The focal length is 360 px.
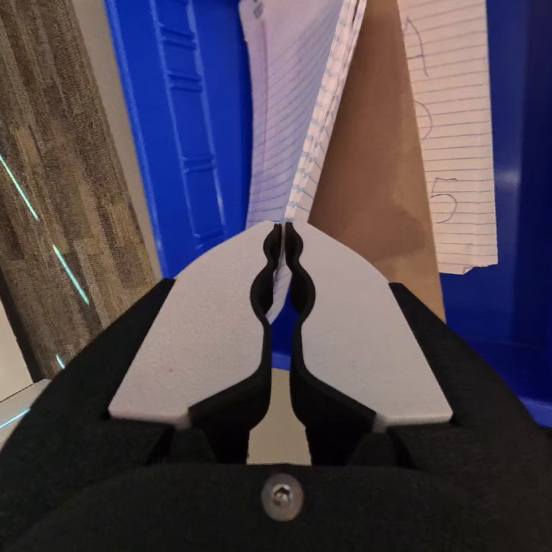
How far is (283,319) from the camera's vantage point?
0.891 feet

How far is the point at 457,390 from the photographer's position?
0.070 meters

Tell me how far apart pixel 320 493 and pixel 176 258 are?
0.576 feet

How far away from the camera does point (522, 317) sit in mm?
216

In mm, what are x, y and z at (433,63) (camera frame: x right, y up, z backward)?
(88, 120, -188)

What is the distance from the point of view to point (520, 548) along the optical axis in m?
0.048

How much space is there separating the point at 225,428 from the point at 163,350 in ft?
0.066

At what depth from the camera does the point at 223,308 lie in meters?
0.088

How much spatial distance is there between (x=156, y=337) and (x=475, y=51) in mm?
211

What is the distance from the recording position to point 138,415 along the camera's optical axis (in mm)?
66

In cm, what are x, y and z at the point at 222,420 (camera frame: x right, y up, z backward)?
(-1.0, -2.7, -7.1)

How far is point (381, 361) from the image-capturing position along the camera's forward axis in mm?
75

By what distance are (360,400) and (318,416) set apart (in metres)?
0.010

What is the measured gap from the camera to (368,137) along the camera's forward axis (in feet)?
0.435

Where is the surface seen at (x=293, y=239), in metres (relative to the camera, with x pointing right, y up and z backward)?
(0.006, 0.012, -0.117)

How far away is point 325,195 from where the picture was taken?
0.564 ft
